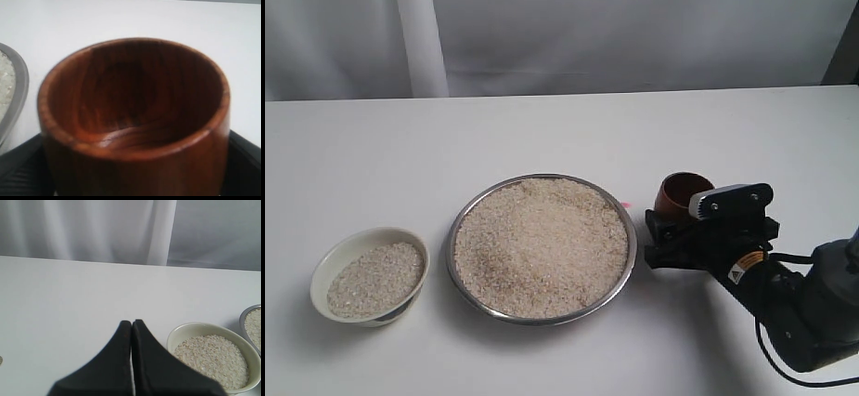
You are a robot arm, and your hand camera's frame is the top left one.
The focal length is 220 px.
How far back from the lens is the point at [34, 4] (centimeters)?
~39.2 centimeters

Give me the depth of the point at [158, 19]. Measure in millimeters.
~322 millimeters

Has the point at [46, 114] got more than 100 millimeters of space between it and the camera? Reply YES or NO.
NO

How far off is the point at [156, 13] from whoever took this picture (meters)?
~0.338 meters

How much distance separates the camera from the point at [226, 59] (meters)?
~0.231 meters

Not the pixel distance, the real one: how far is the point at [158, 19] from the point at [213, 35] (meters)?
~0.086 meters

